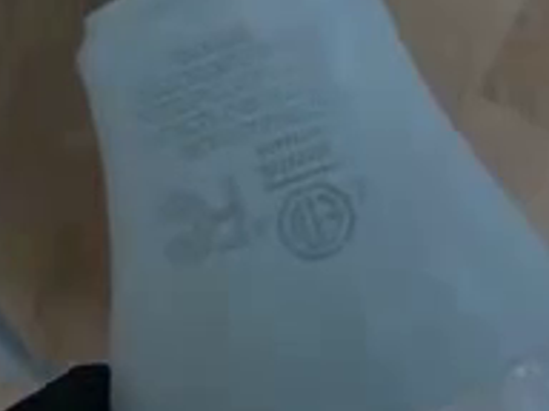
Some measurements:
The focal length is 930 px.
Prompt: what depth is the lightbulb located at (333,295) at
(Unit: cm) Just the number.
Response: 8.4

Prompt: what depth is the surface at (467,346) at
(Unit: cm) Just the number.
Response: 8.4

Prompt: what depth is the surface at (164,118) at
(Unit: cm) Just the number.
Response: 8.9

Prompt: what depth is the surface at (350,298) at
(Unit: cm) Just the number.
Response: 8.4

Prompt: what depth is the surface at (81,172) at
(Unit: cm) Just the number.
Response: 12.0

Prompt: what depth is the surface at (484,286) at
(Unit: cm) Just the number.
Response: 8.7

